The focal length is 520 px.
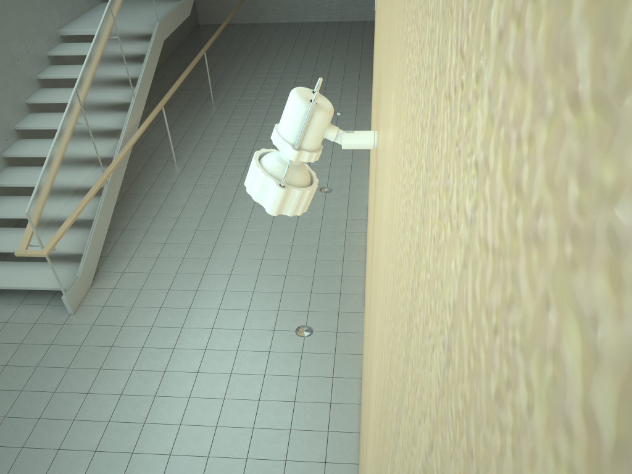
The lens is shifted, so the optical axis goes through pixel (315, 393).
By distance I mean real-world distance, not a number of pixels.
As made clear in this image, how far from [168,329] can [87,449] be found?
1.59 m

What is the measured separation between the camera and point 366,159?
26.4 ft

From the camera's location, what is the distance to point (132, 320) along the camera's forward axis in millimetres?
5584

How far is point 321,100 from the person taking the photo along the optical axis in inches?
31.3

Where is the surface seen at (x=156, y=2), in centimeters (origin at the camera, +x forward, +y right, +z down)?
(757, -230, -565)

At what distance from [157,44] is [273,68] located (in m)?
4.40

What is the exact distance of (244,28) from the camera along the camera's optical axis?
13677 millimetres

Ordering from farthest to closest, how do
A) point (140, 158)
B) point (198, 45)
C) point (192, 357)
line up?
point (198, 45) → point (140, 158) → point (192, 357)

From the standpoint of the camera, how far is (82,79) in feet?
18.7

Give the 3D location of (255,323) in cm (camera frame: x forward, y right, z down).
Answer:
(548, -63, -74)

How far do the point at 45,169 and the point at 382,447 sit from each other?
235 inches

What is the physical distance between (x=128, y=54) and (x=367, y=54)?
6948 millimetres

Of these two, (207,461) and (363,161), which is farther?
(363,161)

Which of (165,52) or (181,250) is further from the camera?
(165,52)

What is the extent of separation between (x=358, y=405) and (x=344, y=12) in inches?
530

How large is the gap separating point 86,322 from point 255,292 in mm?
1826

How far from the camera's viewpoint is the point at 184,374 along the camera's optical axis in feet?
16.4

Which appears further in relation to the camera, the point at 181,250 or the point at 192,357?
the point at 181,250

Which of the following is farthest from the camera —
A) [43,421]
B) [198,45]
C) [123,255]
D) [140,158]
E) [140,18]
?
[198,45]

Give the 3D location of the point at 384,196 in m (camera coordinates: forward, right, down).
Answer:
(0.37, 0.05, -0.14)

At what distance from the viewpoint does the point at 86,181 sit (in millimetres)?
5880

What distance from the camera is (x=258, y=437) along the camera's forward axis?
4443 millimetres

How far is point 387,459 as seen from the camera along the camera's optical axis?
8.1 inches
